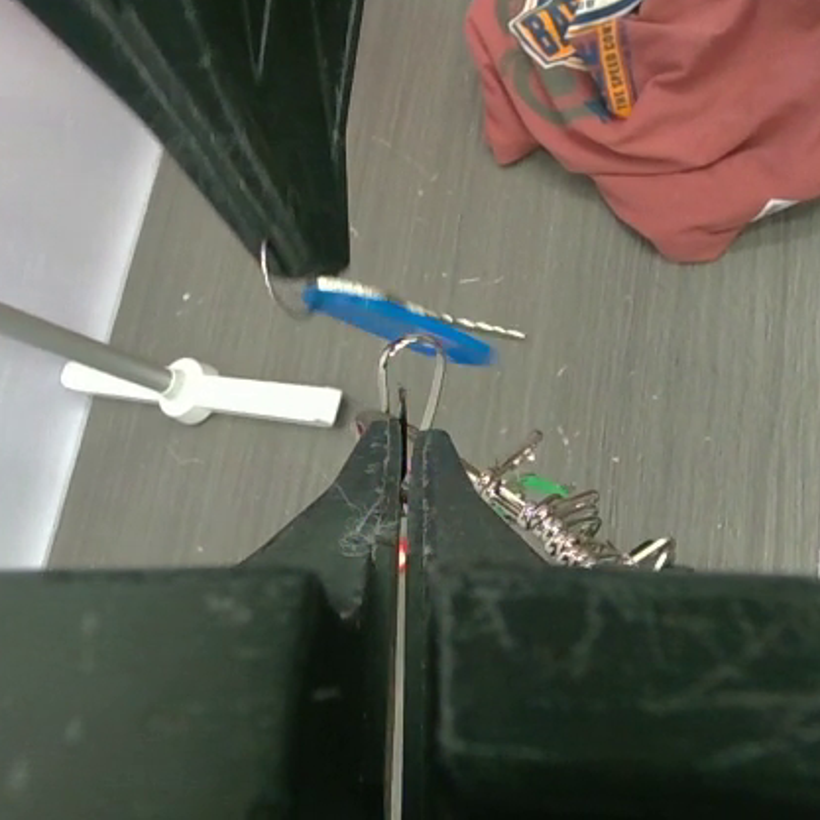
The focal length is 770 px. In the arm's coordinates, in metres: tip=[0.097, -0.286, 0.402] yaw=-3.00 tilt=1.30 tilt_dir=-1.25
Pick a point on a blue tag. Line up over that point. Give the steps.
Blue tag: pixel (360, 307)
Going straight down, the gripper lands at: (741, 583)
Error right in the picture ≈ -0.004 m
Error up in the picture ≈ 0.025 m
Picture right, in the arm's axes = (cos(yaw), sin(yaw)) = (cos(-3.00), sin(-3.00)) = (-0.990, -0.141)
Picture up, in the arm's axes = (-sin(yaw), cos(yaw)) = (0.141, -0.990)
Move = error right × picture right + error up × picture up = -0.004 × (-0.990, -0.141) + 0.025 × (0.141, -0.990) = (0.007, -0.024) m
Goal = tip + move = (0.097, -0.286) + (0.007, -0.024) = (0.104, -0.310) m
Distance to move = √(0.007² + (-0.024)²) = 0.025 m
Lined up to begin with (within 0.02 m)? 0.025 ≥ 0.02, so no
